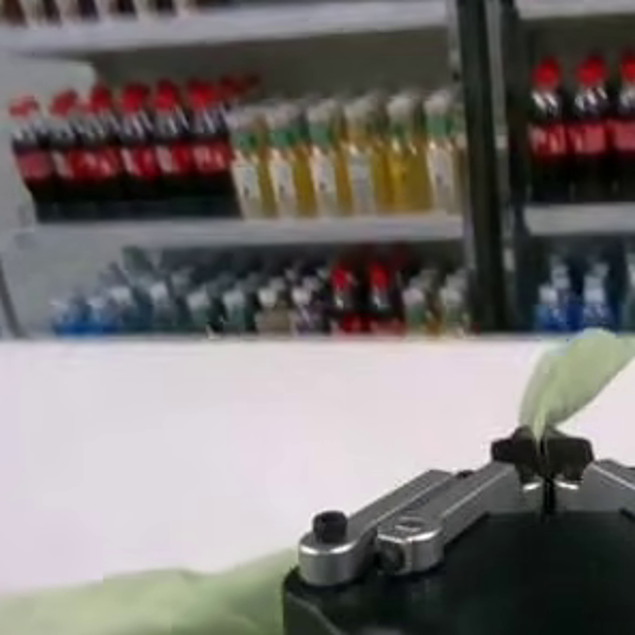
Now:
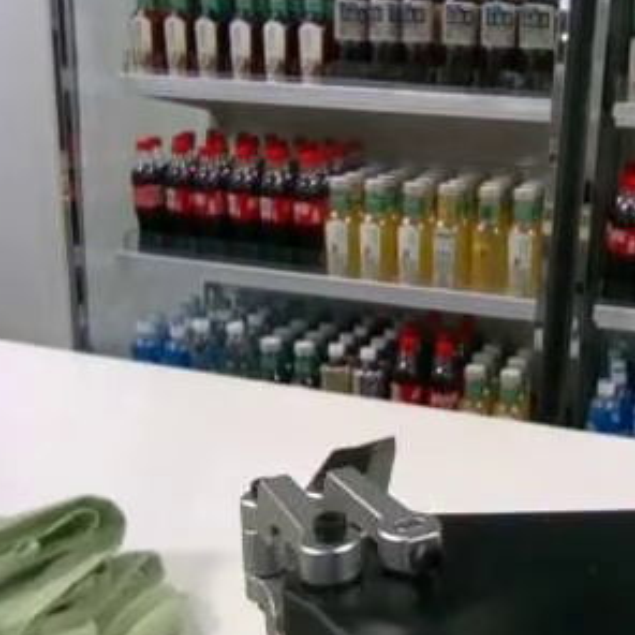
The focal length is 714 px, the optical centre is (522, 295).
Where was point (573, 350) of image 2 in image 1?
[509, 262]
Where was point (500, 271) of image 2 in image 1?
[423, 191]
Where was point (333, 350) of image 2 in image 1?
[265, 297]
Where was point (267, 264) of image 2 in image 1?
[179, 220]
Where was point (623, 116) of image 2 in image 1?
[527, 7]
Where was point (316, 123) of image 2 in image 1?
[207, 60]
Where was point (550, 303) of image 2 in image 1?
[477, 219]
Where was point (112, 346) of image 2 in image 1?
[27, 328]
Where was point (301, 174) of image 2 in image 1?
[197, 118]
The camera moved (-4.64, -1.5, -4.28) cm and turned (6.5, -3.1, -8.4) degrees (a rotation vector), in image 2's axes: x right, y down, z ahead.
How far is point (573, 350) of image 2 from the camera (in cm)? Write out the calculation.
In image 1: (509, 262)
Lens distortion: small
Corrected for the turn = (509, 262) rotated by (-6.5, 3.1, 8.4) degrees = (547, 344)
Parallax in x = 547 - 573 = -26 px
Pixels from centre = 547 - 522 = 25 px
Depth = (focal length * move right - pixels from centre * move ahead) / parallax = (714 * (-4.64) - 25 * (-4.28)) / (-26) = (-3312.96 - (-107)) / (-26) = -3205.96 / (-26) = 123.3 cm
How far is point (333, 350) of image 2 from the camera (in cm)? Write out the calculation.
In image 1: (265, 297)
Lens distortion: small
Corrected for the turn = (265, 297) rotated by (-6.5, 3.1, 8.4) degrees = (303, 343)
Parallax in x = 303 - 333 = -30 px
Pixels from centre = 303 - 522 = -219 px
Depth = (focal length * move right - pixels from centre * move ahead) / parallax = (714 * (-4.64) - (-219) * (-4.28)) / (-30) = (-3312.96 - 937.32) / (-30) = -4250.28 / (-30) = 141.7 cm
